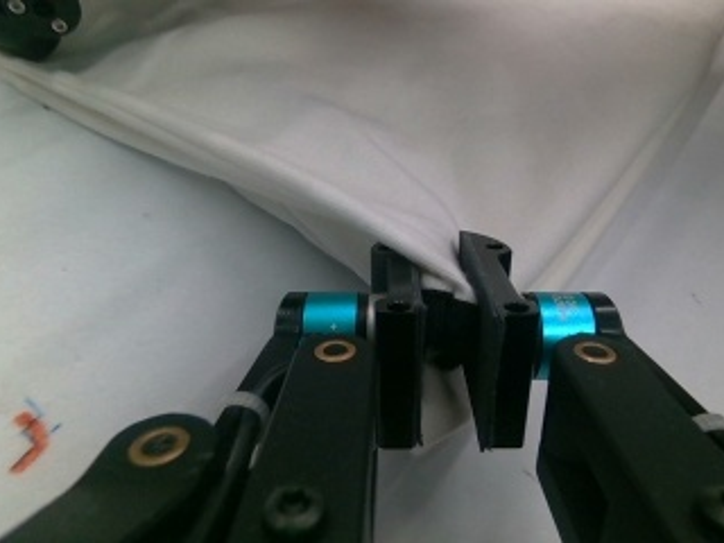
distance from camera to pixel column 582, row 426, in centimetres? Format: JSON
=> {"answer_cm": 6.2}
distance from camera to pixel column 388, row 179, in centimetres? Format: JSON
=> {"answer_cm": 13.4}
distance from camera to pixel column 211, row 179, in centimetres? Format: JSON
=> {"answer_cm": 12.7}
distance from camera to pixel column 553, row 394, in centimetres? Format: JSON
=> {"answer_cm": 7.3}
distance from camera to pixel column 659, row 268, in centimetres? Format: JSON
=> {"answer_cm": 14.0}
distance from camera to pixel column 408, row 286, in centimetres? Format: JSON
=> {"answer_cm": 8.5}
